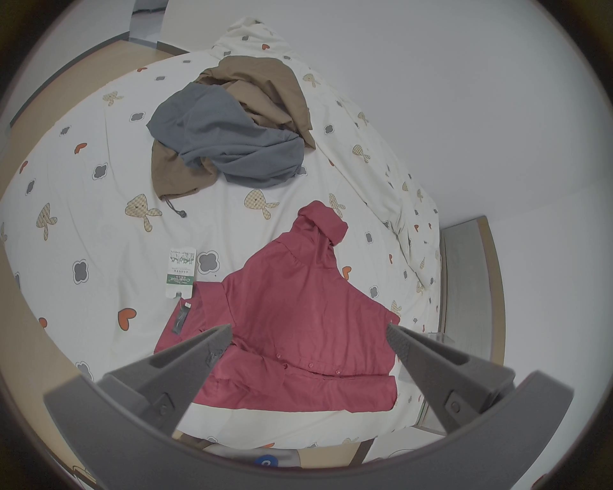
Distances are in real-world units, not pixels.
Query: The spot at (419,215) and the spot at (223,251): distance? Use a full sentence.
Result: In the real scene, the spot at (419,215) and the spot at (223,251) are separated by 100.8 cm, point to point.
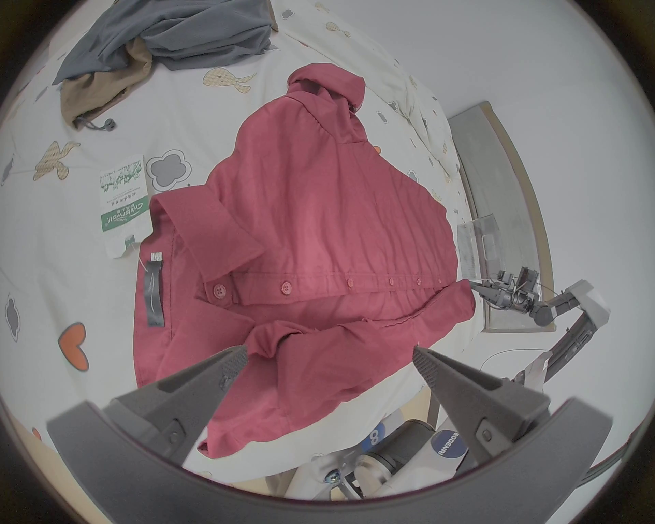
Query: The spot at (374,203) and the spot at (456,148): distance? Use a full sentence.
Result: In the real scene, the spot at (374,203) and the spot at (456,148) are separated by 128.7 cm, point to point.
